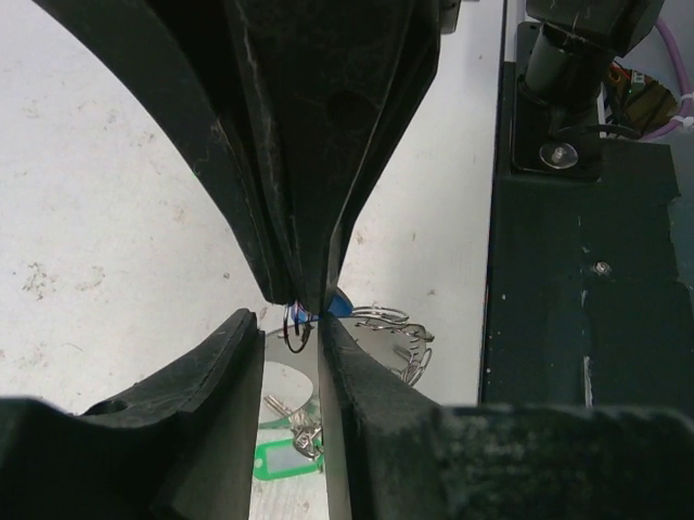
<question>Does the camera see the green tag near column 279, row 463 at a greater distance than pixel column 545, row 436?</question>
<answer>yes</answer>
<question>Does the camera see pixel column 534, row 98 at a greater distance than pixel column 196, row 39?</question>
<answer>yes</answer>
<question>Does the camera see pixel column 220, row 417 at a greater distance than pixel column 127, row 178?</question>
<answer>no</answer>
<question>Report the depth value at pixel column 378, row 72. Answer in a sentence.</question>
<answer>The distance between the lens and pixel column 378, row 72 is 6.6 centimetres.</answer>
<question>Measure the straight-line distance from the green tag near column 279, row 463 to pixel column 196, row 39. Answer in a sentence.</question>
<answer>The Euclidean distance from the green tag near column 279, row 463 to pixel column 196, row 39 measures 28.0 centimetres.</answer>
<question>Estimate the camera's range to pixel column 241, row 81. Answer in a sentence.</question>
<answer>Pixel column 241, row 81 lies at roughly 7.6 centimetres from the camera.</answer>
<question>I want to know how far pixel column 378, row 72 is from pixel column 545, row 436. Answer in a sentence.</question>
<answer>The 3D distance between pixel column 378, row 72 and pixel column 545, row 436 comes to 5.1 centimetres.</answer>
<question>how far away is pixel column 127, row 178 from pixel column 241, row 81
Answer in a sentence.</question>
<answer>The distance separating pixel column 241, row 81 and pixel column 127, row 178 is roughly 38.7 centimetres.</answer>
